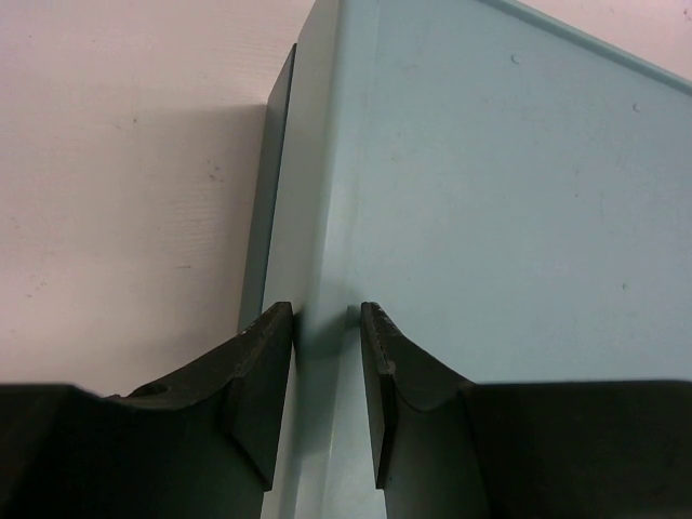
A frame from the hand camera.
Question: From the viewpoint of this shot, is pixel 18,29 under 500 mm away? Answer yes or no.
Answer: yes

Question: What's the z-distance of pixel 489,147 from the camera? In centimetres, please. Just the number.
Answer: 17.9

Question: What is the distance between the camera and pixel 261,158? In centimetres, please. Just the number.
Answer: 30.1

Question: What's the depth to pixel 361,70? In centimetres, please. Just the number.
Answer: 15.7

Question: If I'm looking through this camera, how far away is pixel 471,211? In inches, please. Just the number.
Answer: 6.8

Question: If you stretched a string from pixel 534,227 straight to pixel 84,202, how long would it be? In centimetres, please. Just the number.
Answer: 26.5

